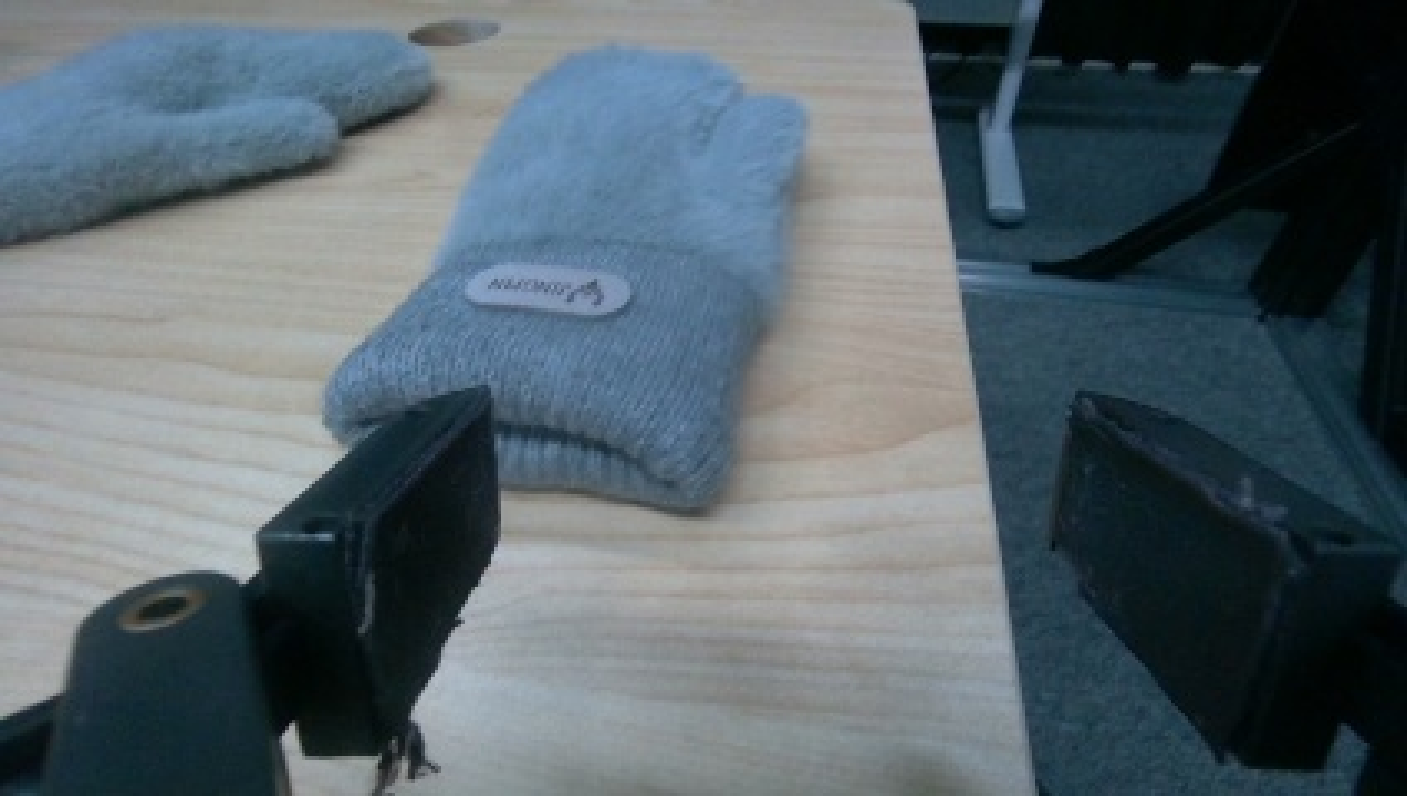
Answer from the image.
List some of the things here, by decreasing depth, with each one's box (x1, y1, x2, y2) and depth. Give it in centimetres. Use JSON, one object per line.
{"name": "gray fuzzy mitten", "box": [0, 27, 431, 245], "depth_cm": 24.8}
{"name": "gray fuzzy mitten", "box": [325, 46, 806, 511], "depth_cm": 16.9}

